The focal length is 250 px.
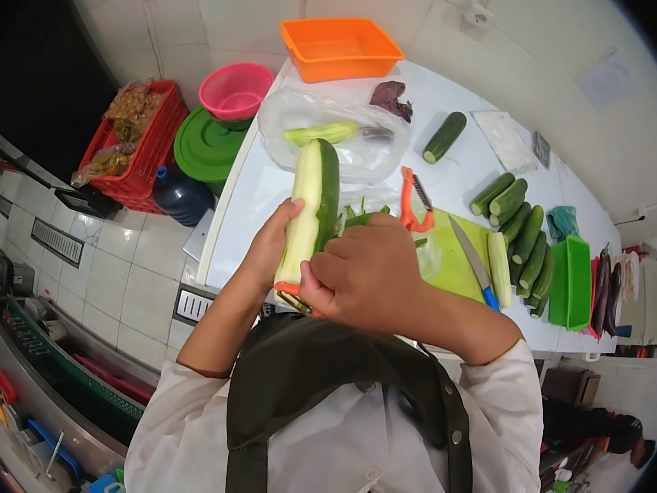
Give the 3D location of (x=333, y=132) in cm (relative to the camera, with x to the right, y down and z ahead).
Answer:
(1.2, -24.2, 50.0)

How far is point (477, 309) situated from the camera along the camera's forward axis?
23.4 cm

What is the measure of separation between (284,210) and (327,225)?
5.0 cm

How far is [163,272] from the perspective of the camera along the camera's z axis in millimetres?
1343

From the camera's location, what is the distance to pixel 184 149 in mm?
915

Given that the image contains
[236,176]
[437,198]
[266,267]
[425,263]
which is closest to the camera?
[266,267]

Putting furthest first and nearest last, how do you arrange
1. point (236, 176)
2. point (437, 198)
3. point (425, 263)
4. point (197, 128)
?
point (197, 128)
point (437, 198)
point (236, 176)
point (425, 263)

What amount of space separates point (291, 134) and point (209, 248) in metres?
0.287

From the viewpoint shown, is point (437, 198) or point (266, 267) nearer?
point (266, 267)

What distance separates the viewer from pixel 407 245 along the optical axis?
0.633 feet

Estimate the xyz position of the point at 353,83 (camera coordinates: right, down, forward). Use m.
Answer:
(0.072, -0.455, 0.598)

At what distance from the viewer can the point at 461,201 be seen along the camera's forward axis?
574 mm

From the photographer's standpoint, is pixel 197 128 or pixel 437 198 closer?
pixel 437 198

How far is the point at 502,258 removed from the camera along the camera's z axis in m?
0.504

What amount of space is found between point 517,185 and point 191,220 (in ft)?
4.963

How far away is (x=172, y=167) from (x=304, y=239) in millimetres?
1297

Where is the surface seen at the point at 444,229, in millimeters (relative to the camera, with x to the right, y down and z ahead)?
(266, -41, 537)

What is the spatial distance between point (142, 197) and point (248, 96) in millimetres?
752

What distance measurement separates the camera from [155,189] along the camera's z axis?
3.395 feet

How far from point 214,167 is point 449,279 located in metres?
0.930

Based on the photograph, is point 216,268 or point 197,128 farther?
point 197,128

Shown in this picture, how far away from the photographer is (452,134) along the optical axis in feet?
1.827

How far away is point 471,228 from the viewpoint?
0.552 metres
